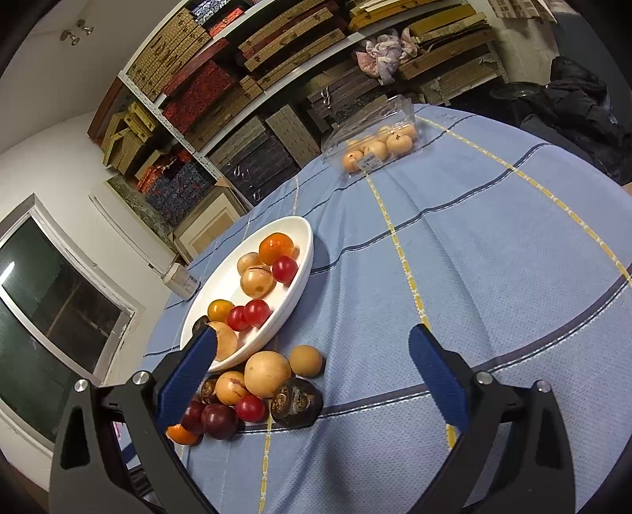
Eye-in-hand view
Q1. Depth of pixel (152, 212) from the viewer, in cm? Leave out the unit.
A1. 151.7

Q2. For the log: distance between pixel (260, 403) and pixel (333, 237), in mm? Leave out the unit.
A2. 213

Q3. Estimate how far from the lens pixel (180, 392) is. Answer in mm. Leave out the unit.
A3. 71

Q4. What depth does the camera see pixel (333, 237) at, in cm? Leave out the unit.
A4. 31.0

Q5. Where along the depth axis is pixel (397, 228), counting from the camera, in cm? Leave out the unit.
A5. 24.5

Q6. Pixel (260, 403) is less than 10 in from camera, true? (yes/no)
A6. Yes.

